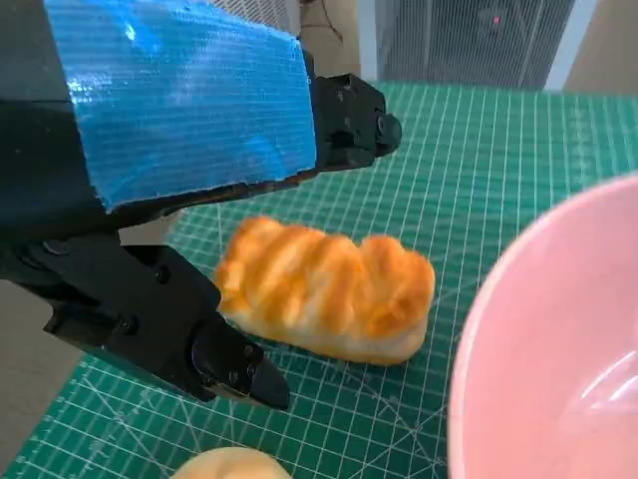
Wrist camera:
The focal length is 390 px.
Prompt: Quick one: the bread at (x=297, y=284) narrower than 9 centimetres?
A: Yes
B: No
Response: A

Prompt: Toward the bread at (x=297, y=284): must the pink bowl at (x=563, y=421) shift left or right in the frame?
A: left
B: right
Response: A

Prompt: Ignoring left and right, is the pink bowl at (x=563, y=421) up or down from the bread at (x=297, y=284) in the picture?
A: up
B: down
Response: B

